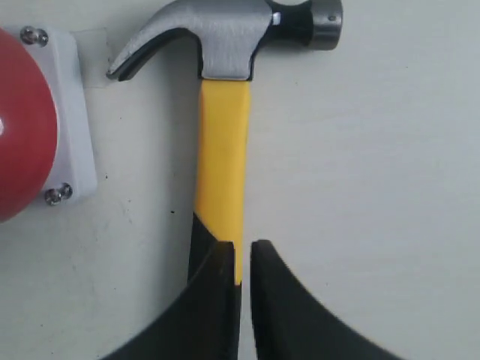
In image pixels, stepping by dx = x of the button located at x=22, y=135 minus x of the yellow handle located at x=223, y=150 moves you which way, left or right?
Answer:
left
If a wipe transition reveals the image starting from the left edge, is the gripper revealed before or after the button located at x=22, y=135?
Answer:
after
